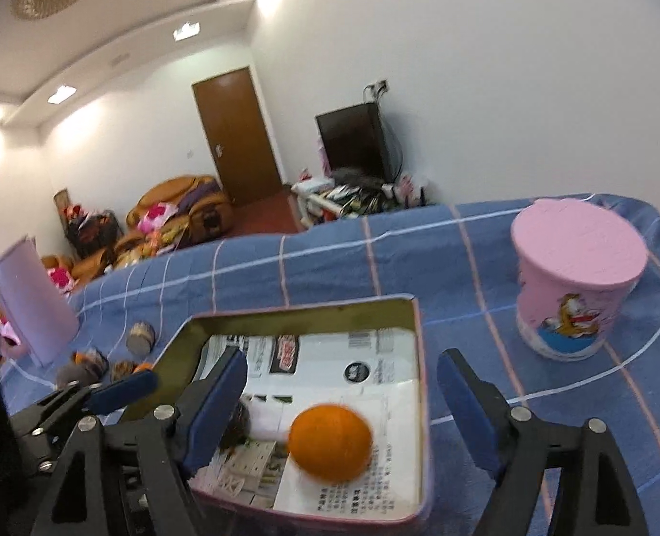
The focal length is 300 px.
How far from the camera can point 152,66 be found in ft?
9.678

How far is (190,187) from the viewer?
3.497 meters

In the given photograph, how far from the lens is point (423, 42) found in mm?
943

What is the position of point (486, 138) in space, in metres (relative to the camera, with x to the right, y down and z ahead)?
(0.587, -0.495, 0.926)

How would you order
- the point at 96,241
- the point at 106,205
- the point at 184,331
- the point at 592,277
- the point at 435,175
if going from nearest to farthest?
the point at 592,277
the point at 184,331
the point at 435,175
the point at 96,241
the point at 106,205

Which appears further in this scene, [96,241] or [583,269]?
[96,241]

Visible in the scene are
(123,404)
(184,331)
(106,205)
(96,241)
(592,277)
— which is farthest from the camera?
(106,205)

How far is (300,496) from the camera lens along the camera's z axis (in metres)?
0.132

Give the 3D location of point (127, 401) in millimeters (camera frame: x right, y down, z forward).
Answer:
(-138, 89, 150)

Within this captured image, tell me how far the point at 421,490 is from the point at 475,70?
46.81 inches

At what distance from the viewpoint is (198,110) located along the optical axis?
11.509ft

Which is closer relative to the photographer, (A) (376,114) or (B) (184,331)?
(B) (184,331)

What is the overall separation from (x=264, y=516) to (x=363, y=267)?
0.218 meters

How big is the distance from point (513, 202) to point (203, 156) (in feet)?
14.222

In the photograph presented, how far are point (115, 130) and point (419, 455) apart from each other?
4795 millimetres

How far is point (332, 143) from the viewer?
1.882 metres

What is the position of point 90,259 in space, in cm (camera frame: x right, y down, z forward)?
(-300.3, -12.2, 280.0)

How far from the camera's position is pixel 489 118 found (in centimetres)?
86.5

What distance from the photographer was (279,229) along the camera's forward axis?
3.004 metres

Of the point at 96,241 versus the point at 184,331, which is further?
the point at 96,241

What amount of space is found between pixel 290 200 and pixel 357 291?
3.728 metres

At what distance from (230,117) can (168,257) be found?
4.188 metres

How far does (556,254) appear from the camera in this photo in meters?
0.137
